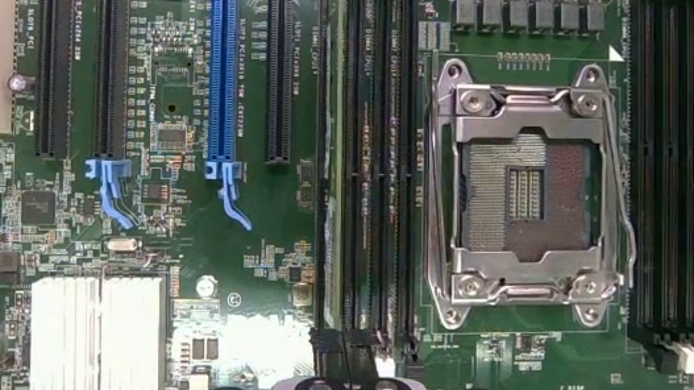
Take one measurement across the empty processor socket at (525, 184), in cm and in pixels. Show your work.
True size ≈ 8.3 cm
Opposite edges: (523, 303), (527, 87)
Size in pixels = √((527 - 523)² + (303 - 87)²) = 216 px
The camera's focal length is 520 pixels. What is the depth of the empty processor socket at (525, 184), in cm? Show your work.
Distance from the camera = focal length × true size / size in pixels = 520 × 8.3 / 216 = 20.0 cm
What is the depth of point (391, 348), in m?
0.19
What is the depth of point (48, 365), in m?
0.18
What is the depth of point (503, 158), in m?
0.20
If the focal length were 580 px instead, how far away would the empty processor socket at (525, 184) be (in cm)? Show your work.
Distance from the camera = focal length × true size / size in pixels = 580 × 8.3 / 216 = 22.3 cm
